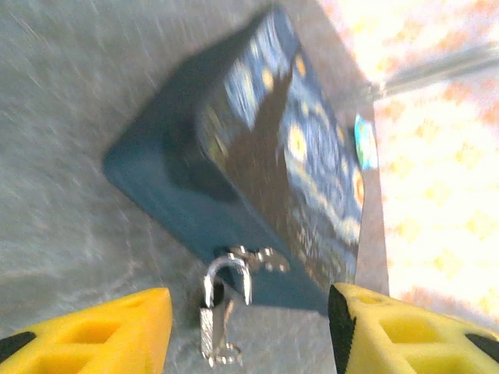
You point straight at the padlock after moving 19 millimetres left and 105 millimetres down.
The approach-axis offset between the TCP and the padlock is 59 millimetres.
